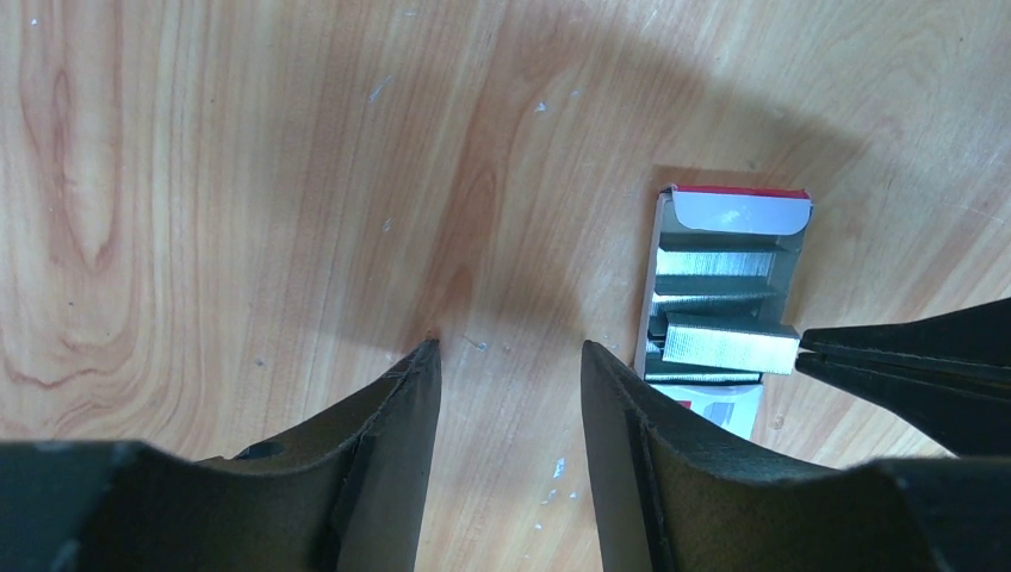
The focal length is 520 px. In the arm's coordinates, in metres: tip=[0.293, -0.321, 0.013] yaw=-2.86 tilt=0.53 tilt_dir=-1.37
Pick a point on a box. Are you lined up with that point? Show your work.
Box: at (721, 311)
Spot straight below the gripper: (509, 343)
Offset right in the picture ≈ 0.061 m
Offset up in the picture ≈ 0.013 m
Picture right, in the arm's axes = (cos(yaw), sin(yaw)) = (cos(-2.86), sin(-2.86)) = (-0.961, -0.278)
Picture up, in the arm's axes = (-sin(yaw), cos(yaw)) = (0.278, -0.961)
Move = offset right × picture right + offset up × picture up = 0.061 × (-0.961, -0.278) + 0.013 × (0.278, -0.961) = (-0.055, -0.029) m
Goal = tip + move = (0.293, -0.321) + (-0.055, -0.029) = (0.238, -0.350) m
Length of the move = √((-0.055)² + (-0.029)²) = 0.062 m
Lined up (within 0.02 m)? 0.062 ≥ 0.02, so no
